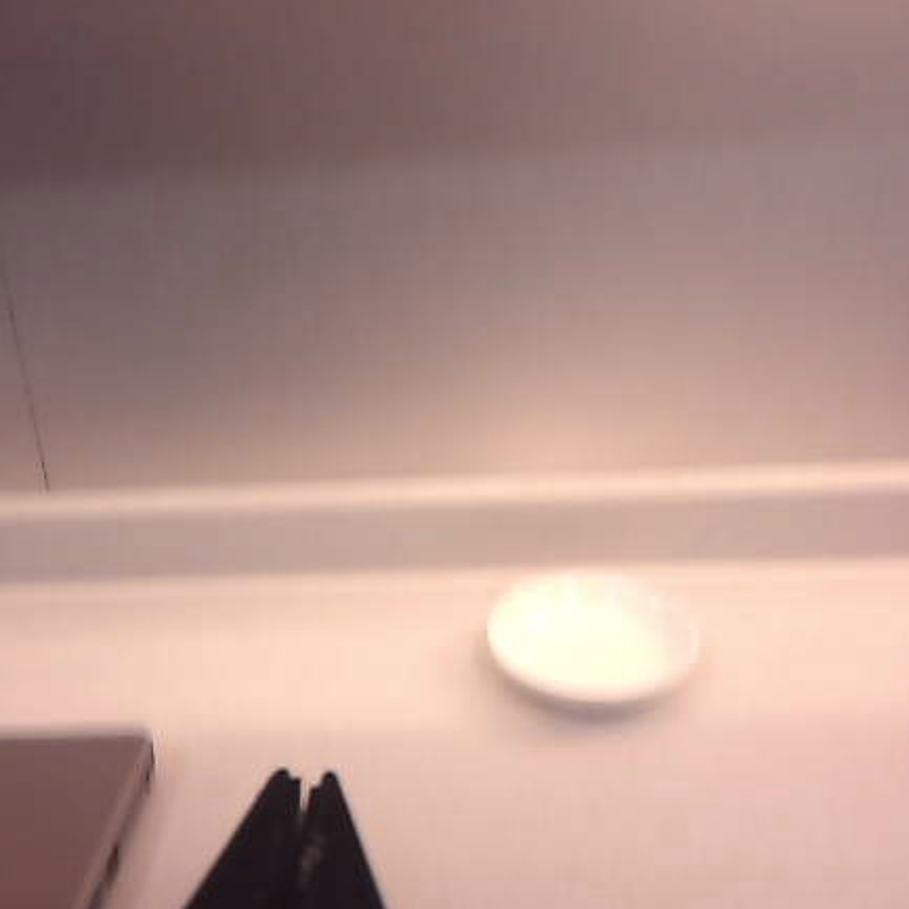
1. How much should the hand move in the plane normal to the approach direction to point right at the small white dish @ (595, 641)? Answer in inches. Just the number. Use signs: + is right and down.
[+4.1, +10.3]
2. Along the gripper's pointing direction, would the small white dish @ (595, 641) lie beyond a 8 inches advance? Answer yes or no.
Yes.
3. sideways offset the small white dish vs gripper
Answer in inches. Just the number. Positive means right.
+4.1
